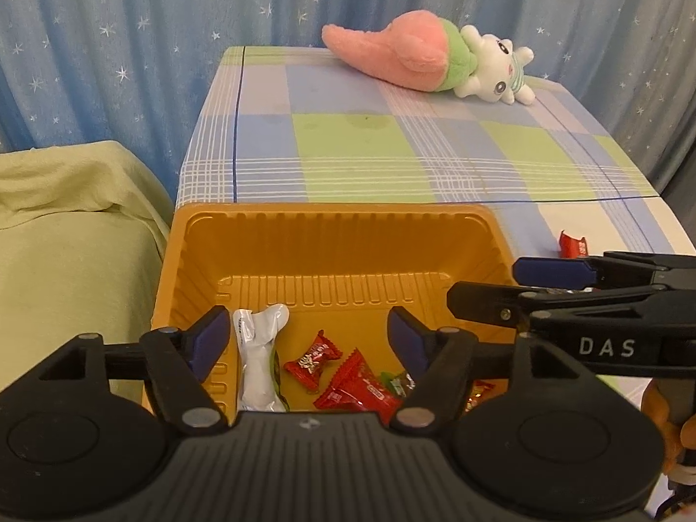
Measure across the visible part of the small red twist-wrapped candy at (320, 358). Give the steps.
True size ≈ 3.8 cm
Endpoints: (297, 381), (334, 345)
Size in pixels = √((334 − 297)² + (381 − 345)²) = 52 px
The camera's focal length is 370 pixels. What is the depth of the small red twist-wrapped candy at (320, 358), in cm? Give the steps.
Distance = focal length × true size / size in pixels = 370 × 3.8 / 52 = 27.0 cm
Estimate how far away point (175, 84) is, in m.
0.758
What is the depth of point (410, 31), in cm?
49.1
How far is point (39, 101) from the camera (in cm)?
71.6
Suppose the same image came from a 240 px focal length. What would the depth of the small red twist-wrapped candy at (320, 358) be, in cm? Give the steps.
Distance = focal length × true size / size in pixels = 240 × 3.8 / 52 = 17.5 cm
